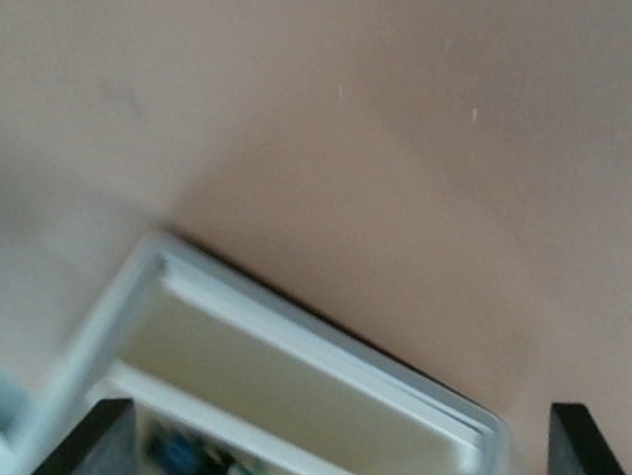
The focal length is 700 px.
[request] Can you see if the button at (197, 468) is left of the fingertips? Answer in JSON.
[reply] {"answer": true}
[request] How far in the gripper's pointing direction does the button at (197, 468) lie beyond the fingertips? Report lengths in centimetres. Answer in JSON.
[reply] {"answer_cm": 25.1}
